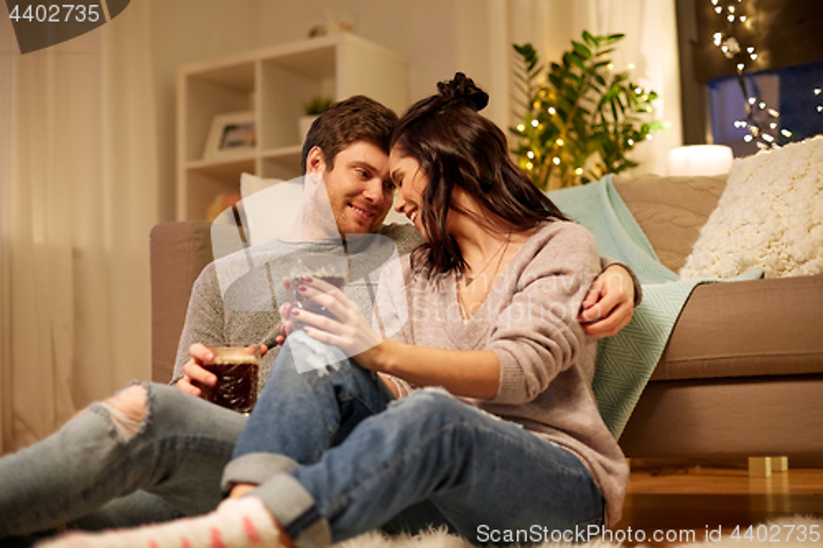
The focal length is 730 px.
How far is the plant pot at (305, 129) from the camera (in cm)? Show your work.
Opposite edges: (315, 115), (300, 143)
Real size ≈ 13.3 cm
Size in the image = √((315 − 300)² + (143 − 115)²) = 32 px
Distance = focal length × real size ÷ size in the image = 730 × 13.3 ÷ 32 = 303.4 cm
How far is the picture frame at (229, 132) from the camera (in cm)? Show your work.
Opposite edges: (205, 141), (255, 141)
Real size ≈ 22.4 cm
Size in the image = 255 − 205 = 50 px
Distance = focal length × real size ÷ size in the image = 730 × 22.4 ÷ 50 = 327.0 cm
